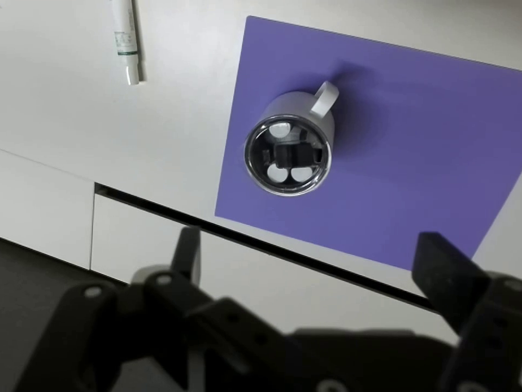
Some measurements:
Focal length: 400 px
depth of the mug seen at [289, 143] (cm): 38.2
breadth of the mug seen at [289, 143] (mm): 78
